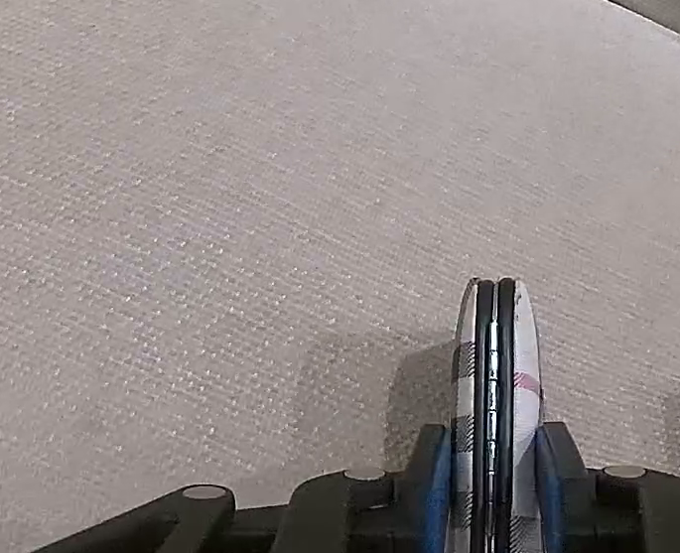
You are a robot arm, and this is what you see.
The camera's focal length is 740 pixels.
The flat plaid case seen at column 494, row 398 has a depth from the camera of 13.3 centimetres.
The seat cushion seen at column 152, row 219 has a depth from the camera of 20.2 centimetres.
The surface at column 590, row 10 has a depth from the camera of 28.2 centimetres.
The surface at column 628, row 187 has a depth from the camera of 24.9 centimetres.
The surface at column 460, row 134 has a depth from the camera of 23.7 centimetres.
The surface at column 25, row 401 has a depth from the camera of 17.7 centimetres.
